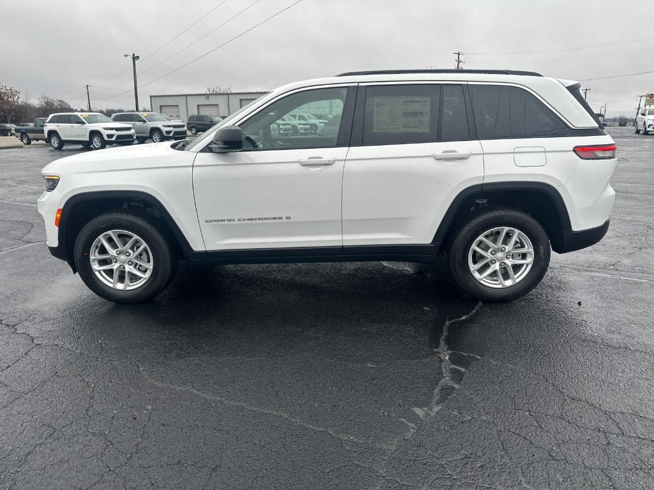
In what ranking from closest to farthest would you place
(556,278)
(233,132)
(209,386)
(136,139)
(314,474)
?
(314,474) < (209,386) < (233,132) < (556,278) < (136,139)

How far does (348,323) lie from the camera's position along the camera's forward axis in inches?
161

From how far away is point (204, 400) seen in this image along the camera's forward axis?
303 cm

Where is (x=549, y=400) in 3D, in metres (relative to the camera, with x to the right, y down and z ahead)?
(1.36, 0.95, 2.99)

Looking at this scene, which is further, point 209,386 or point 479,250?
point 479,250

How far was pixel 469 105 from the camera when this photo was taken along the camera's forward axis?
426 centimetres

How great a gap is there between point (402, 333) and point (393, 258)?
31.9 inches

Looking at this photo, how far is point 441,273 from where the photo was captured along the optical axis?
5418 mm

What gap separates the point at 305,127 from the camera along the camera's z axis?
423 centimetres

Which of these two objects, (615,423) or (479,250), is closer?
(615,423)

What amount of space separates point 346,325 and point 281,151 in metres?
1.56

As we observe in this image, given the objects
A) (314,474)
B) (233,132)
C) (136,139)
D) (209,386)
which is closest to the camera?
(314,474)

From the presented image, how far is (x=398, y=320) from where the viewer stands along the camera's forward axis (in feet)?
13.6

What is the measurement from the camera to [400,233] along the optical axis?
4316 mm

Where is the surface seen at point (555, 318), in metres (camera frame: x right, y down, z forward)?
(1.94, 0.63, 4.17)

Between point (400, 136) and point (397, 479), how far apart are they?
2.78 meters

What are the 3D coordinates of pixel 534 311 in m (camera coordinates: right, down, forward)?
(1.84, 0.58, 4.34)

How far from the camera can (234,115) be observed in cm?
439

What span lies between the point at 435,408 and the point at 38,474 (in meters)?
2.13

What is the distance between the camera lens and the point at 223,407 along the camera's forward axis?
296 centimetres

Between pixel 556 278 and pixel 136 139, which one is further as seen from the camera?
pixel 136 139

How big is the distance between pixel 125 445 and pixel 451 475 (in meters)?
1.70

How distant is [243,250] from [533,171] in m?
2.58
